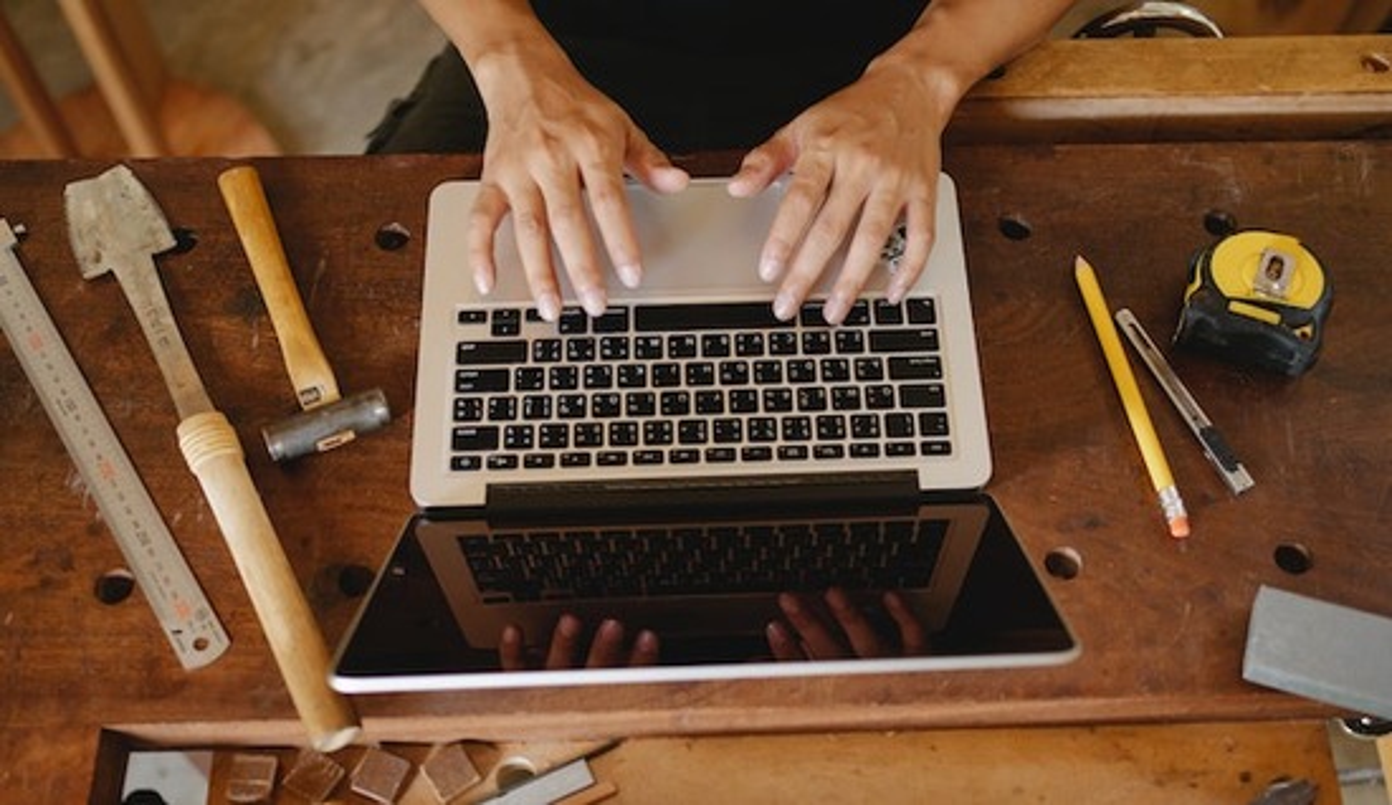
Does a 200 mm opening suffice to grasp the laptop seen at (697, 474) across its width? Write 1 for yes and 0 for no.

0

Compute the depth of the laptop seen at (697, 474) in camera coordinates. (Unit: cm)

110.4

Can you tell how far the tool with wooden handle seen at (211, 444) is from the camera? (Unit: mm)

1085

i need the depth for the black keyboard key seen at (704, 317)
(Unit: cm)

114.7

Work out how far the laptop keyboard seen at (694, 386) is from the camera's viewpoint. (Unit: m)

1.124

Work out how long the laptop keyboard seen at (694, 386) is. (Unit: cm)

27.6

